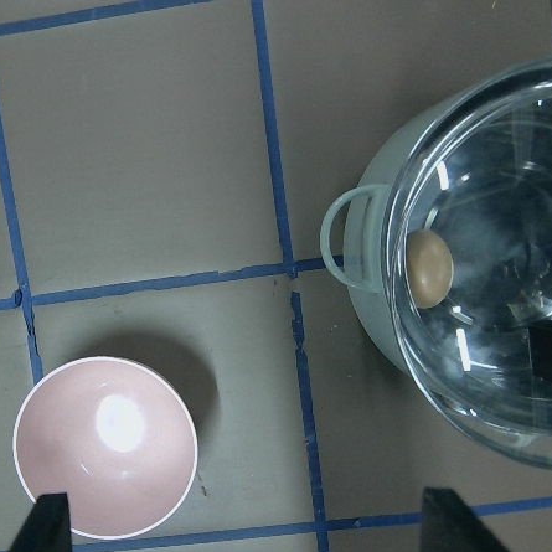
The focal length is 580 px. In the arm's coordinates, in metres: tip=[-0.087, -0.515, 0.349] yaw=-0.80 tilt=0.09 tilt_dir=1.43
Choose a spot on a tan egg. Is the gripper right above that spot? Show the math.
Tan egg: pixel (429, 259)
Spot straight below the gripper: (236, 347)
Error right in the image ≈ 0.142 m
Error up in the image ≈ 0.071 m
Image right, in the arm's axes = (cos(yaw), sin(yaw)) = (cos(-0.80), sin(-0.80)) = (0.697, -0.717)
Image up, in the arm's axes = (-sin(yaw), cos(yaw)) = (0.717, 0.697)
Move = error right × image right + error up × image up = 0.142 × (0.697, -0.717) + 0.071 × (0.717, 0.697) = (0.150, -0.052) m
New position = tip + move = (-0.087, -0.515) + (0.150, -0.052) = (0.063, -0.567) m
Distance to move = √(0.150² + (-0.052)²) = 0.159 m
Lined up (within 0.02 m)? 0.159 ≥ 0.02, so no
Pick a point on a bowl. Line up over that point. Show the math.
Bowl: pixel (103, 431)
Spot straight below the gripper: (236, 347)
Error right in the image ≈ -0.123 m
Error up in the image ≈ -0.075 m
Image right, in the arm's axes = (cos(yaw), sin(yaw)) = (cos(-0.80), sin(-0.80)) = (0.697, -0.717)
Image up, in the arm's axes = (-sin(yaw), cos(yaw)) = (0.717, 0.697)
Move = error right × image right + error up × image up = -0.123 × (0.697, -0.717) + (-0.075) × (0.717, 0.697) = (-0.140, 0.036) m
New position = tip + move = (-0.087, -0.515) + (-0.140, 0.036) = (-0.227, -0.479) m
Distance to move = √((-0.140)² + 0.036²) = 0.145 m
Lined up before the move (within 0.02 m)? 0.145 ≥ 0.02, so no
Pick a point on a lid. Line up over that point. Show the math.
Lid: pixel (493, 182)
Spot straight below the gripper: (236, 347)
Error right in the image ≈ 0.205 m
Error up in the image ≈ 0.132 m
Image right, in the arm's axes = (cos(yaw), sin(yaw)) = (cos(-0.80), sin(-0.80)) = (0.697, -0.717)
Image up, in the arm's axes = (-sin(yaw), cos(yaw)) = (0.717, 0.697)
Move = error right × image right + error up × image up = 0.205 × (0.697, -0.717) + 0.132 × (0.717, 0.697) = (0.238, -0.055) m
New position = tip + move = (-0.087, -0.515) + (0.238, -0.055) = (0.151, -0.570) m
Distance to move = √(0.238² + (-0.055)²) = 0.244 m
Lined up before the move (within 0.02 m)? 0.244 ≥ 0.02, so no
